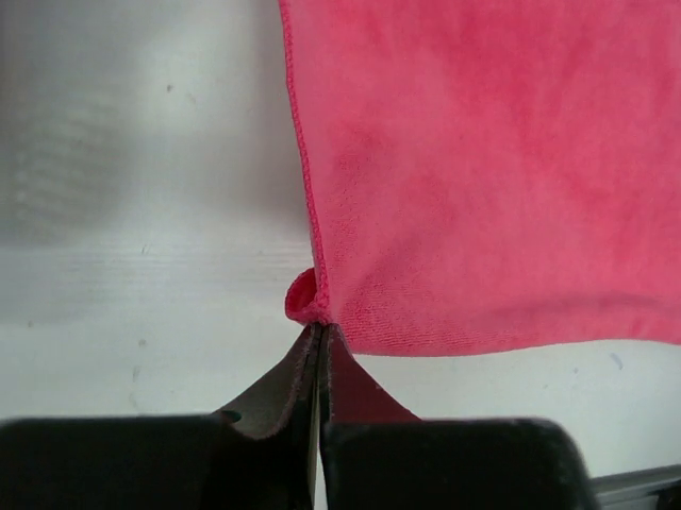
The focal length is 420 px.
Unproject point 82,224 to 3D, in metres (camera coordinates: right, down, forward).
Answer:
(-0.150, -0.019, 0.232)

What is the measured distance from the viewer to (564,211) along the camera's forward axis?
320 millimetres

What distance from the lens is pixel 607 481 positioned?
42.2cm

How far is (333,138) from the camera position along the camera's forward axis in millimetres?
252

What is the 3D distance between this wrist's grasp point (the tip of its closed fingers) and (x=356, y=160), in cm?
13.8

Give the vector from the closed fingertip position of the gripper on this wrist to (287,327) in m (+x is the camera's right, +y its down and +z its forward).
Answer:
(-0.032, 0.023, 0.134)

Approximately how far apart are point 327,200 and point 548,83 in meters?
0.177

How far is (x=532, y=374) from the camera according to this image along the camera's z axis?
1.154 ft

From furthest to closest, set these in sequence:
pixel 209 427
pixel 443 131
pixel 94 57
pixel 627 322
pixel 627 322
pixel 443 131
pixel 94 57
pixel 209 427

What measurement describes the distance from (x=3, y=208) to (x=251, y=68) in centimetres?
15.4

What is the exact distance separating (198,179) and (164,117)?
0.122 feet

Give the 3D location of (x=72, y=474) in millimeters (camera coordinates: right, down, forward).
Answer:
(-21, 16, 31)

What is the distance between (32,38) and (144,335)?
0.553ft

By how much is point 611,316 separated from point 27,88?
17.47 inches

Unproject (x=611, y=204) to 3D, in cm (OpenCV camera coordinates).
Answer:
(21.2, -4.3, 33.1)

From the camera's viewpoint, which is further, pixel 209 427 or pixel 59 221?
pixel 59 221

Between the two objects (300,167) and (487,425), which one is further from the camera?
(300,167)

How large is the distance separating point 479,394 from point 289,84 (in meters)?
0.277

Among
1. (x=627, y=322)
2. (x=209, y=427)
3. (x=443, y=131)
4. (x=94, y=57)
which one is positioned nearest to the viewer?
(x=209, y=427)

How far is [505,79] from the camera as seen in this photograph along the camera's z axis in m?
0.274

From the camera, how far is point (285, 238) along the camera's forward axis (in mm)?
264

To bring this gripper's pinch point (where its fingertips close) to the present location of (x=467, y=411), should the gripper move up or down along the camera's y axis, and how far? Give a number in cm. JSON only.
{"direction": "down", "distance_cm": 10.4}

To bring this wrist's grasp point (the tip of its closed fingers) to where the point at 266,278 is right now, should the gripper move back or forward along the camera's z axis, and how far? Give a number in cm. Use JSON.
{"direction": "forward", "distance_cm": 12.0}

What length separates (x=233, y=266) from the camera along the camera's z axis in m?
0.261

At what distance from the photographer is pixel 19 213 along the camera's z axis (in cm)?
22.2

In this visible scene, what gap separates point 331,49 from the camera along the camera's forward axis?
0.239 meters

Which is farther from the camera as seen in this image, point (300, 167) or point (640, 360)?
point (640, 360)
